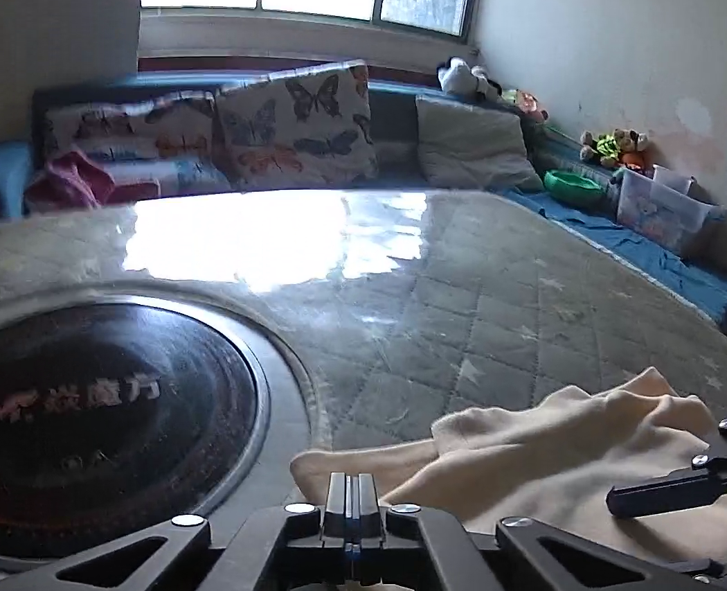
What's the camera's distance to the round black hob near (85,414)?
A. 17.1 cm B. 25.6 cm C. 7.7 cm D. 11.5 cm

B. 25.6 cm

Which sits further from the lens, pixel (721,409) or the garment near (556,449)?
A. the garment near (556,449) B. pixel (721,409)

B. pixel (721,409)

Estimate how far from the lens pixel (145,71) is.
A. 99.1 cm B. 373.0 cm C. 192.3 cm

C. 192.3 cm

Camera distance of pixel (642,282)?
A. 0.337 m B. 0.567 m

B. 0.567 m

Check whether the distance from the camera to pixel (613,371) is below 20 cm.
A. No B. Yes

A. No

